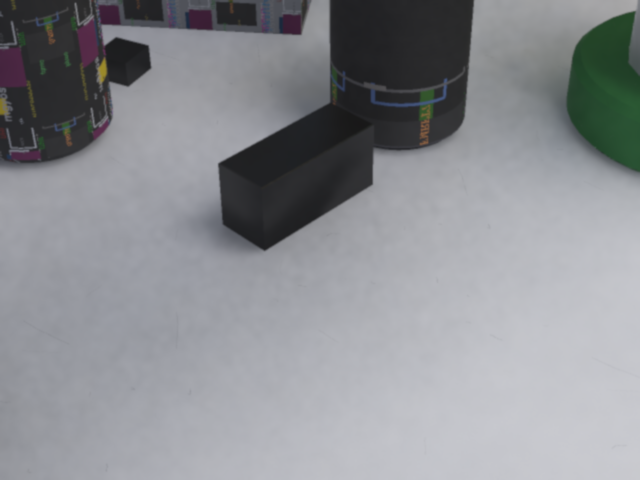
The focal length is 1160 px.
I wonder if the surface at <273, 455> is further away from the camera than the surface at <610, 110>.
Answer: no
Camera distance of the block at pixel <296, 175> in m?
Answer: 0.538 metres
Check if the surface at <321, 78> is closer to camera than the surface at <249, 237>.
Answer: no
